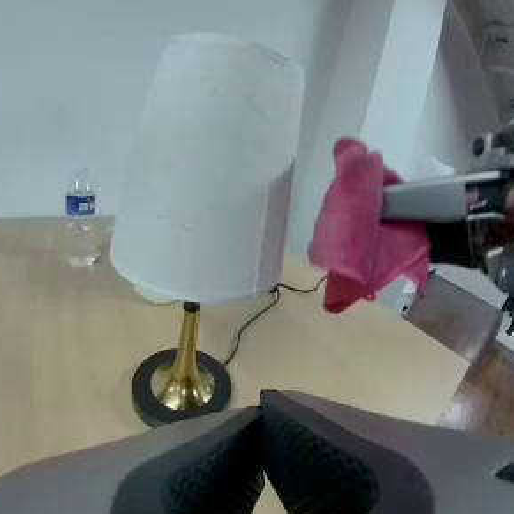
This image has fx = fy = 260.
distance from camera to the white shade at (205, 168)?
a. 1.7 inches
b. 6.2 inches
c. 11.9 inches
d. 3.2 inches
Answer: b.
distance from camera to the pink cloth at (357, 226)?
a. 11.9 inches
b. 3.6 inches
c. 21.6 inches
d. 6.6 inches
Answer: d.
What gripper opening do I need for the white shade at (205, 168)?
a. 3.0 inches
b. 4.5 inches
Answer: b.
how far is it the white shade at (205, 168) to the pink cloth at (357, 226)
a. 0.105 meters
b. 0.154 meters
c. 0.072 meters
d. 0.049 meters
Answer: a.
